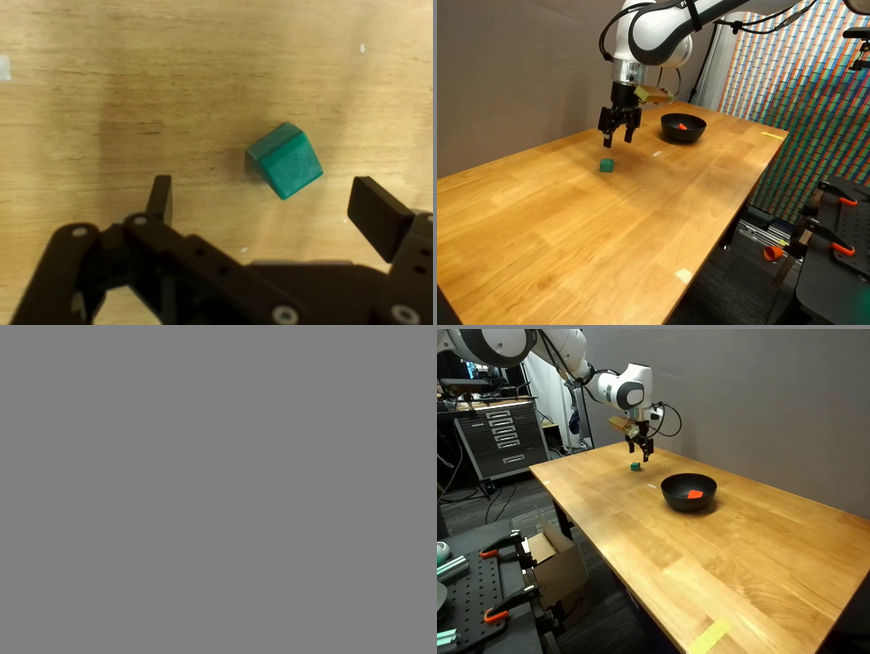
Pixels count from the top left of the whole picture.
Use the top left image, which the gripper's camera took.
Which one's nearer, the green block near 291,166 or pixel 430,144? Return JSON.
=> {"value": "green block near 291,166"}
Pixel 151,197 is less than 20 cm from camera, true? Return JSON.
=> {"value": true}
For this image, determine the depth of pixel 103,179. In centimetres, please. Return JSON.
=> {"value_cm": 20.3}
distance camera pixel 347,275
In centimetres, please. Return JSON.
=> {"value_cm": 9.2}
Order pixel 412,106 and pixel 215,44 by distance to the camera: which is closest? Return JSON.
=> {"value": "pixel 215,44"}
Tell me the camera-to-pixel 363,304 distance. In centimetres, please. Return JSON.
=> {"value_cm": 8.2}
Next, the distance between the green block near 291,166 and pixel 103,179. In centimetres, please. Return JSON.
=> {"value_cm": 11.6}
